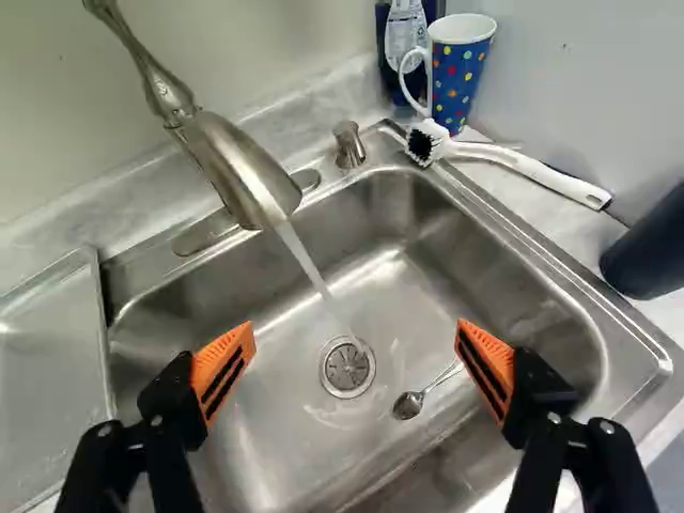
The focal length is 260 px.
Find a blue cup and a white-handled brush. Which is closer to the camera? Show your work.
Blue cup: pixel (462, 37), depth ≈ 33.9 cm
White-handled brush: pixel (429, 143), depth ≈ 38.0 cm
Depths: 33.9 < 38.0
Closer to the camera: blue cup
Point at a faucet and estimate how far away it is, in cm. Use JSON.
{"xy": [254, 187], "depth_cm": 17.4}
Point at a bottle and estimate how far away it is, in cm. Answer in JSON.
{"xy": [642, 264], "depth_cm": 24.8}
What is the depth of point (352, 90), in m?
0.45
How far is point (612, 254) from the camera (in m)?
0.28
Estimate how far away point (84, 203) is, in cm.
36.3
